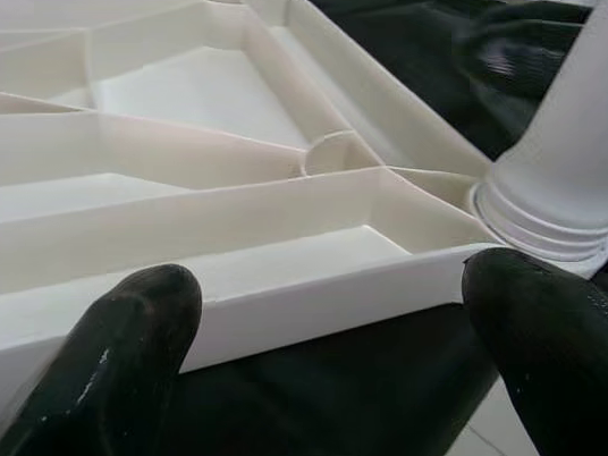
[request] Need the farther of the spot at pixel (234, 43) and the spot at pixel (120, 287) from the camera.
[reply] The spot at pixel (234, 43).
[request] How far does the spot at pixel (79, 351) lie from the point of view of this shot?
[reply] 6.4cm.
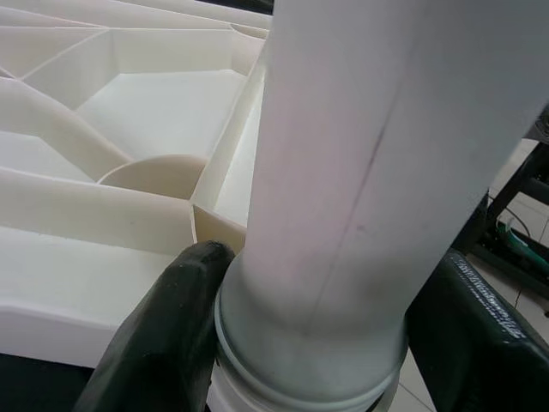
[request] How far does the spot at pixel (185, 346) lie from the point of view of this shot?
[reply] 5.9cm.
